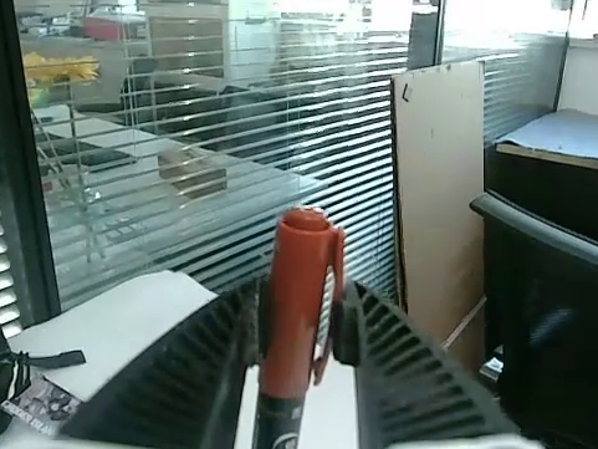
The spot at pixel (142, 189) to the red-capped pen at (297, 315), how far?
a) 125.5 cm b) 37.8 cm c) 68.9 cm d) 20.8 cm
c
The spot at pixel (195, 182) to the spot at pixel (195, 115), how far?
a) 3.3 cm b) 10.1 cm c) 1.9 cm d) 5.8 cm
b
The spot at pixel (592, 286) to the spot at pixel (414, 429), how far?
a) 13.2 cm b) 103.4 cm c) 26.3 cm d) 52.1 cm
d
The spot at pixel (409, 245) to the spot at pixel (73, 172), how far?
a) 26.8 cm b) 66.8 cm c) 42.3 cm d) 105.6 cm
b
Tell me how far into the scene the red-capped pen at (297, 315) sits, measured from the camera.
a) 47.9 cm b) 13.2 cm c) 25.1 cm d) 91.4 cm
b
